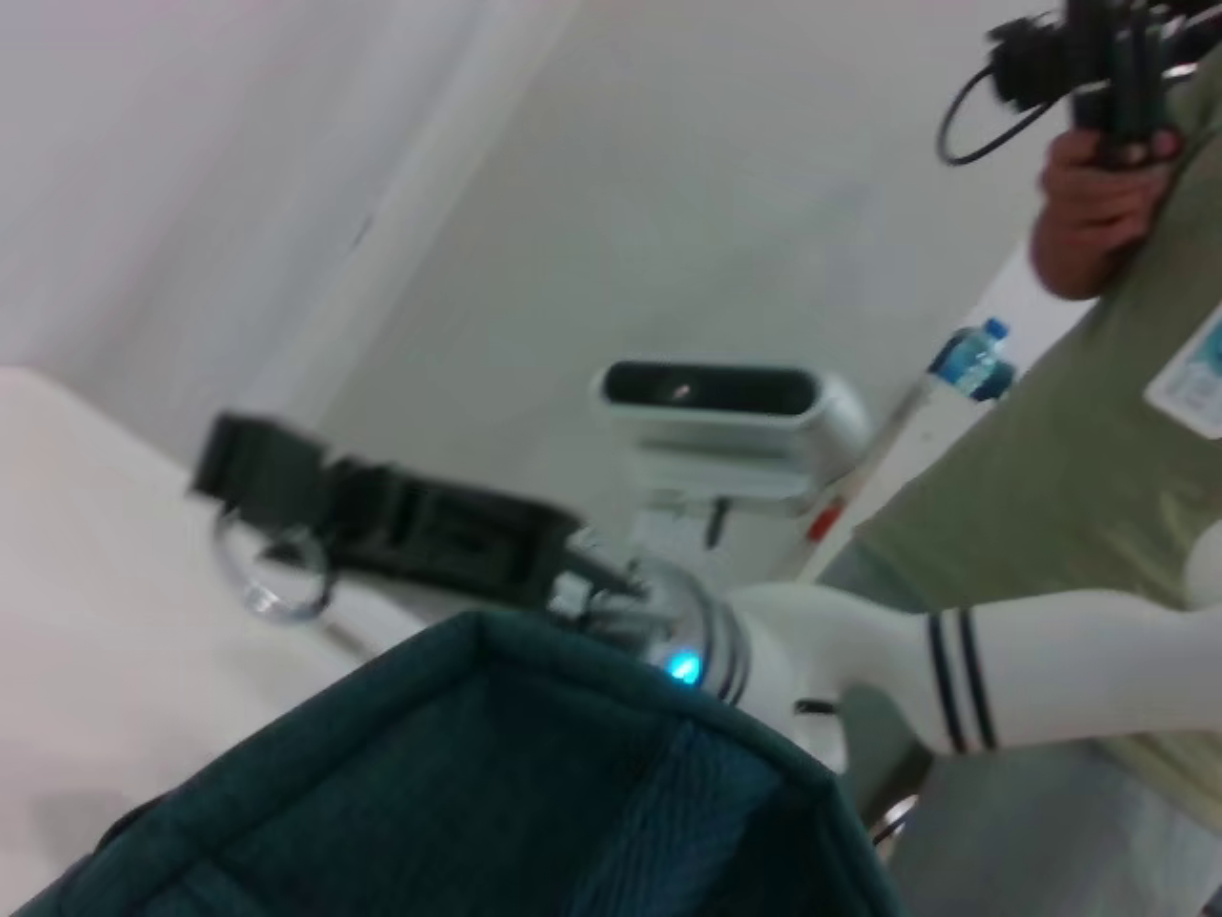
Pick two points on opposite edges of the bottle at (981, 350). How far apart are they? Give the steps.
True span ≈ 10.1 cm
Edges: (951, 385), (1005, 325)
Span in the image = √((1005 - 951)² + (385 - 325)²) = 81 px
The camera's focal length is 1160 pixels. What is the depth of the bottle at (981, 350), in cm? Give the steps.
Distance = focal length · true span / span in the image = 1160 · 10.1 / 81 = 144.6 cm
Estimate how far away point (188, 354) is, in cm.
89.8
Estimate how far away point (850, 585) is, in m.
0.994
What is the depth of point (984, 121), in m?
1.352
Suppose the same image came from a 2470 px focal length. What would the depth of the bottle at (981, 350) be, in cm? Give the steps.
Distance = focal length · true span / span in the image = 2470 · 10.1 / 81 = 308.0 cm
